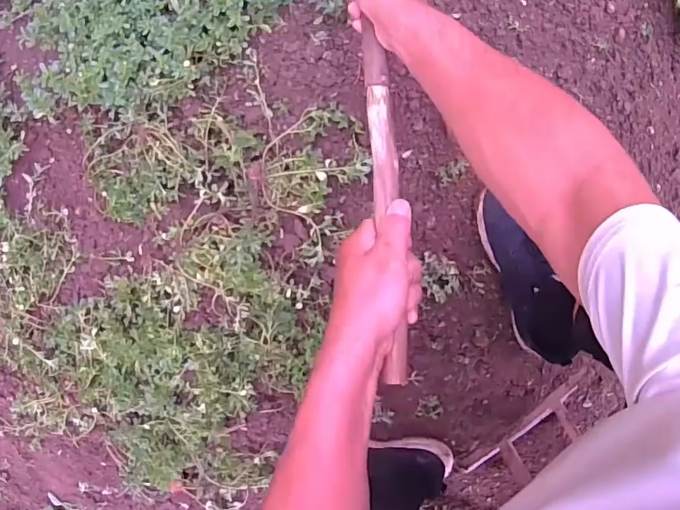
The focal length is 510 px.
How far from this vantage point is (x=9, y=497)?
918 mm

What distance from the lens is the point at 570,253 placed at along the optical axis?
281 millimetres

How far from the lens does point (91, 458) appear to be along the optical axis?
0.839m

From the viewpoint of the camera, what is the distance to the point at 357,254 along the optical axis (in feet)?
1.314

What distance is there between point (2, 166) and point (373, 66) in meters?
0.533

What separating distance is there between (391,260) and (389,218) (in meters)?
0.040

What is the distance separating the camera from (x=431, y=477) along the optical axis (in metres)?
0.732

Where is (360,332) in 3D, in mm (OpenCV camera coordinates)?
(15, 58, 378)

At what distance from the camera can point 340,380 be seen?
372 millimetres

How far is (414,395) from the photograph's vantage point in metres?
0.790

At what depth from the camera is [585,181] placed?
0.929ft

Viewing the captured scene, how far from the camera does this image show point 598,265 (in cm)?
24.3

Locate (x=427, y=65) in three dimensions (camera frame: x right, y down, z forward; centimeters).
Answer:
(7.0, -15.0, 37.9)

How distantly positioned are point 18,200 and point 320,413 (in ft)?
2.090

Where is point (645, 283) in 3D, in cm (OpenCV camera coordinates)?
(14.7, 1.3, 21.2)
